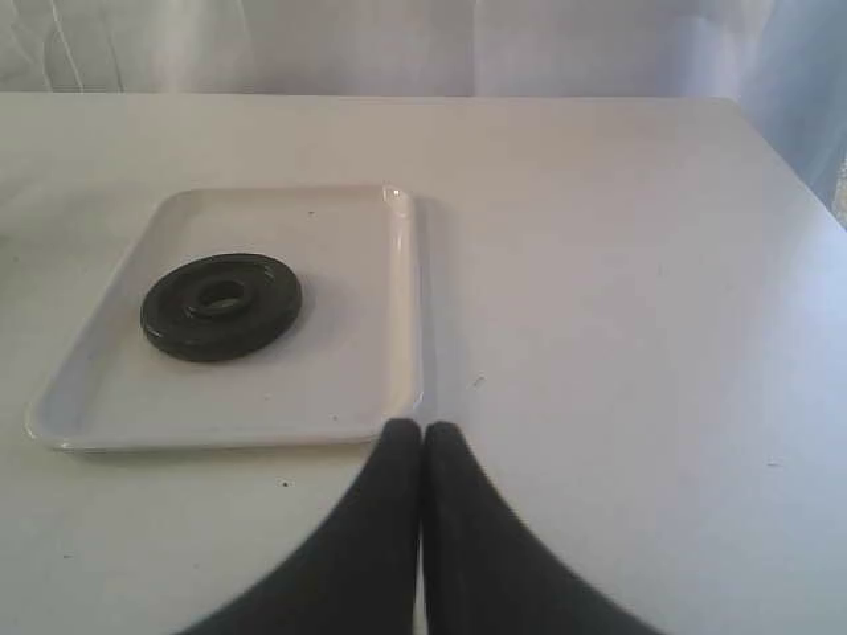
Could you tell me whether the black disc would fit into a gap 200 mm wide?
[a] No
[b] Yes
b
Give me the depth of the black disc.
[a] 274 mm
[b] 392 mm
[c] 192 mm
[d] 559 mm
b
